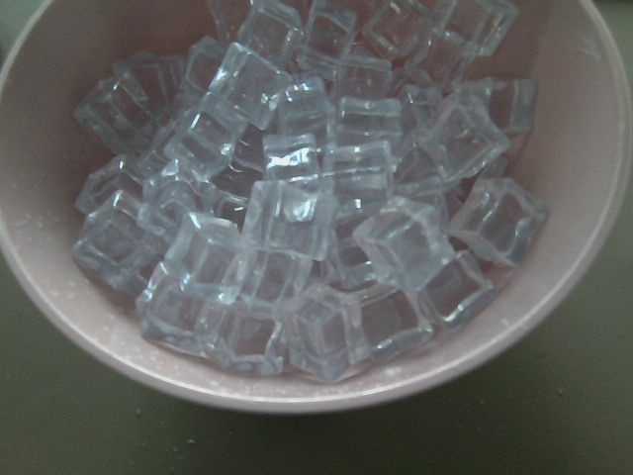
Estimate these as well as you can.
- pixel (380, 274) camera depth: 15.9 centimetres.
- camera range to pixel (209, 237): 15.5 centimetres.
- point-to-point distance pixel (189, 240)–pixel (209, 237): 0.8 centimetres.
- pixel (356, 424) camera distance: 19.9 centimetres.
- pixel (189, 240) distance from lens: 15.9 centimetres.
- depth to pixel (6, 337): 22.2 centimetres.
